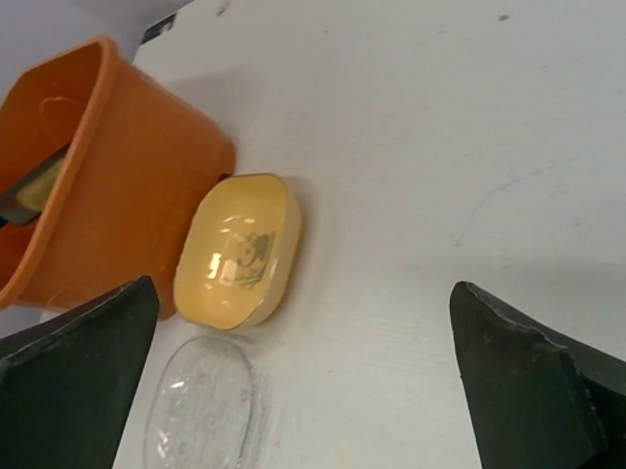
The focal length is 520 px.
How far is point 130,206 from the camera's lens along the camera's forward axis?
479mm

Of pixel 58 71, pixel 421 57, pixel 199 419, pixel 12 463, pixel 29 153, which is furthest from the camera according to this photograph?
pixel 29 153

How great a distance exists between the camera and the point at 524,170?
0.331 m

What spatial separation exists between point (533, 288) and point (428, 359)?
81mm

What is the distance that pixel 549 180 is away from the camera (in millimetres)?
317

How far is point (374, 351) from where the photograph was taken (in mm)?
364

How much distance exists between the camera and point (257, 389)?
0.430 metres

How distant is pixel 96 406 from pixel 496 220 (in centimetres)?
28.0

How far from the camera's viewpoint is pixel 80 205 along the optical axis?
0.445 meters

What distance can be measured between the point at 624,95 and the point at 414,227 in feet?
0.510

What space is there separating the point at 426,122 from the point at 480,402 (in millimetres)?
310

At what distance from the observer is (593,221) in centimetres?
29.0

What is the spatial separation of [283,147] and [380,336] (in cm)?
23.8

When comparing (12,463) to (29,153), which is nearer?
(12,463)

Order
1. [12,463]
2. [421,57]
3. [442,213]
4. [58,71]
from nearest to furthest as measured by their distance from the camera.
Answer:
[12,463] < [442,213] < [421,57] < [58,71]

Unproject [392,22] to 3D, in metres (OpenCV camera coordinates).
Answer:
(0.073, -0.195, 0.471)

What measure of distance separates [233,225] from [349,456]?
0.829 feet

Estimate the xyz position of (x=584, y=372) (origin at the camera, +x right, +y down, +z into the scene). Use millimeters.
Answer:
(44, 22, 82)

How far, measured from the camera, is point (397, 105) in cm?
43.1

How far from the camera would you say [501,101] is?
1.184 ft

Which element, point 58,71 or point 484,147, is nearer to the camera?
point 484,147

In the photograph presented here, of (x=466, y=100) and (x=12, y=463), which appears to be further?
(x=466, y=100)

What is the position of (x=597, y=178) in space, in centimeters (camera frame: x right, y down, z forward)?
(16.7, -3.3, 29.6)
